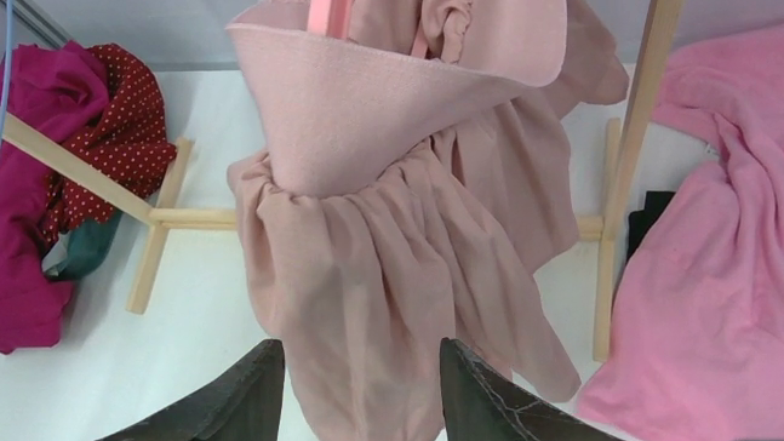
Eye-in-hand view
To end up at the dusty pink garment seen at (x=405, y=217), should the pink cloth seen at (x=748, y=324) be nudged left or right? left
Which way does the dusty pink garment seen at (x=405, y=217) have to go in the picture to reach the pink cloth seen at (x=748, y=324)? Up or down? down
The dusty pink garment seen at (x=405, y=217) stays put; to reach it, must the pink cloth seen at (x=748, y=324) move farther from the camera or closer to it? closer
